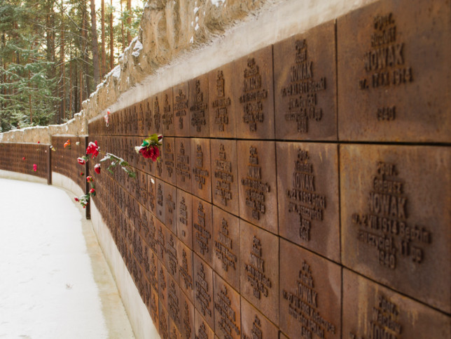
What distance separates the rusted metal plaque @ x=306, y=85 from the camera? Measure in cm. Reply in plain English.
Seen from the camera, the rusted metal plaque @ x=306, y=85 lies at a depth of 100.2 centimeters.
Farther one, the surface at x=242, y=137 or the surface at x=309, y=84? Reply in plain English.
For the surface at x=242, y=137 versus the surface at x=309, y=84, the deeper object is the surface at x=242, y=137.
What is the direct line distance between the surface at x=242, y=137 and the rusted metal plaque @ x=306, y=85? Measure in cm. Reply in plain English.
The surface at x=242, y=137 and the rusted metal plaque @ x=306, y=85 are 27.9 centimeters apart.
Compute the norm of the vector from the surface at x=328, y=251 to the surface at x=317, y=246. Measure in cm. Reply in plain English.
distance from the surface at x=328, y=251 to the surface at x=317, y=246 is roughly 3.1 centimeters
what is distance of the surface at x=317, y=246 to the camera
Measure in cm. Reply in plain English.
The z-distance from the camera to the surface at x=317, y=246 is 99.5 centimeters.
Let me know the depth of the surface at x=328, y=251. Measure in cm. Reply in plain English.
From where the picture was taken, the surface at x=328, y=251 is about 96.8 centimeters away.
